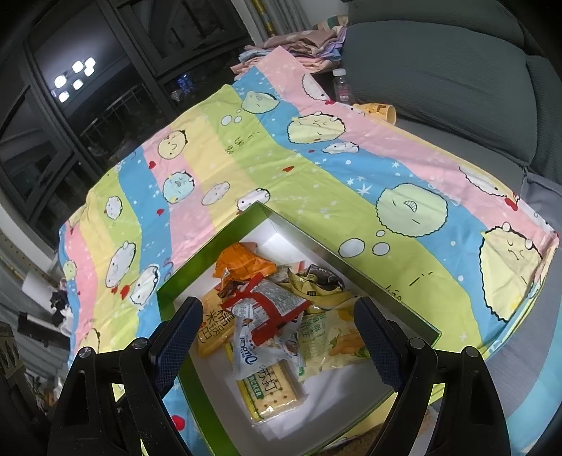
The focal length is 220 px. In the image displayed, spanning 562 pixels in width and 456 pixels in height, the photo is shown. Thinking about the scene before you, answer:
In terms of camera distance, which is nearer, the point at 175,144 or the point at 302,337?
the point at 302,337

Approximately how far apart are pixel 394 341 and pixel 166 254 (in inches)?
18.35

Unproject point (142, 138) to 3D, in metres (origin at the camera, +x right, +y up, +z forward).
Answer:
(-0.812, 0.608, 0.993)

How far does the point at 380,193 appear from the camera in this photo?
313 millimetres

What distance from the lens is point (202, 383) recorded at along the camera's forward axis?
0.609 ft

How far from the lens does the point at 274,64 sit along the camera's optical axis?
1.679ft

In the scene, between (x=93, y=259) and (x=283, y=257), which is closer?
(x=283, y=257)

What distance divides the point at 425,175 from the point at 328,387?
1.162 feet

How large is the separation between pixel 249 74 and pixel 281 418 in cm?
82.2

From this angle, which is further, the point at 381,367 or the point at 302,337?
the point at 302,337

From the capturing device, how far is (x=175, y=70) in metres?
0.815

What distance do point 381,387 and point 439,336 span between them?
3.39 inches

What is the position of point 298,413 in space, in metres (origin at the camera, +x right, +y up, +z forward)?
(0.019, -0.170, 0.163)

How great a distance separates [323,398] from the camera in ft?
0.545

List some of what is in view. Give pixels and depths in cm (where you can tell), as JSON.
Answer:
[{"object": "grey sofa", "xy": [439, 70]}, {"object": "orange packet", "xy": [246, 263], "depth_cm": 24.3}, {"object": "cracker pack", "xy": [274, 393], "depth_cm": 17.3}, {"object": "pastel cartoon cloth", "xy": [316, 168], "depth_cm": 41.0}, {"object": "red-and-white packet", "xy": [270, 302], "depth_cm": 19.3}, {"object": "small bottle", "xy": [342, 84], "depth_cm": 49.8}]

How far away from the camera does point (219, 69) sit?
997 millimetres

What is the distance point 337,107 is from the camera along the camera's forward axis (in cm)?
53.4

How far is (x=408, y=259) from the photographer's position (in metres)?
0.227
